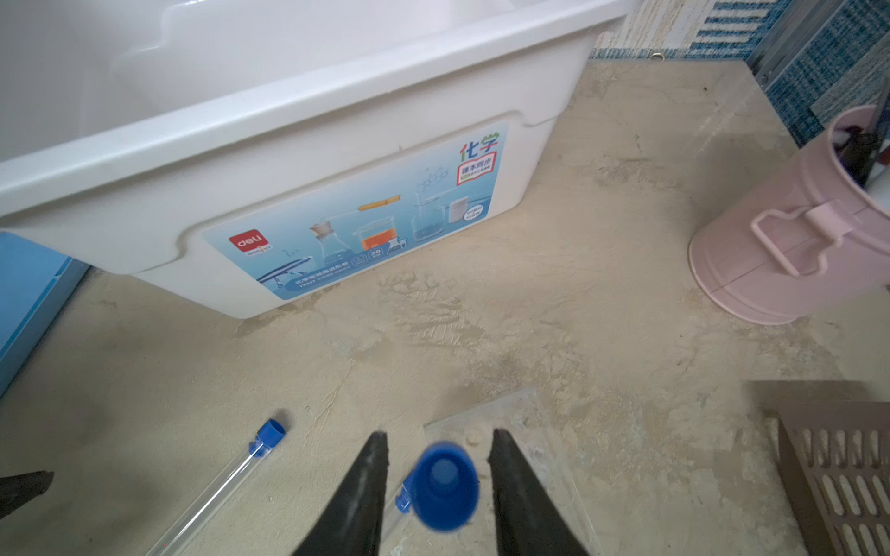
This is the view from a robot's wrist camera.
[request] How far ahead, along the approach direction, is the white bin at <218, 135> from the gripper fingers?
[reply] 2.3 inches
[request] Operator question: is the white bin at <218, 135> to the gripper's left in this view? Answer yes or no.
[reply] yes
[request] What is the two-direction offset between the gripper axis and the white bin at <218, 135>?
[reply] 3.0 inches left / 3.1 inches up
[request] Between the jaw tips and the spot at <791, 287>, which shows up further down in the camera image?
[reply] the jaw tips
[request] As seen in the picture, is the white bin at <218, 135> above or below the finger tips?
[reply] above
